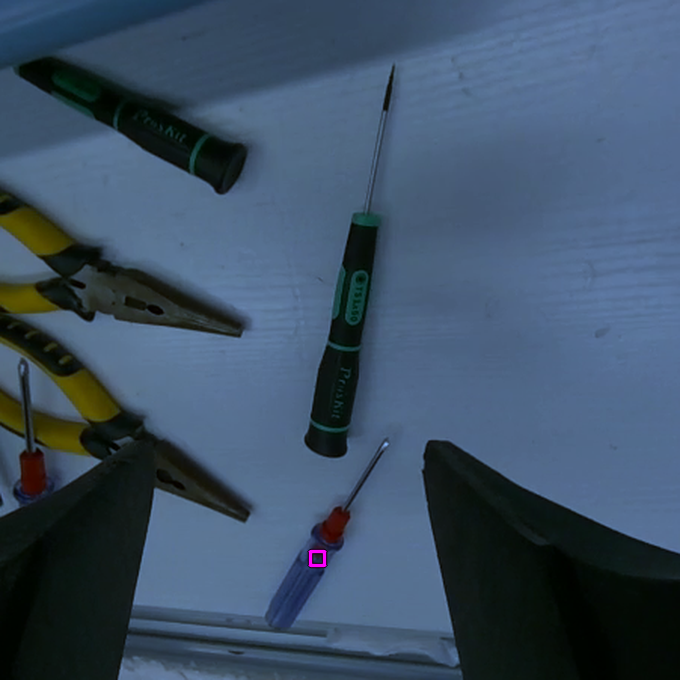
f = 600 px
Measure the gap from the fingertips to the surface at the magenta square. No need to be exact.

14cm

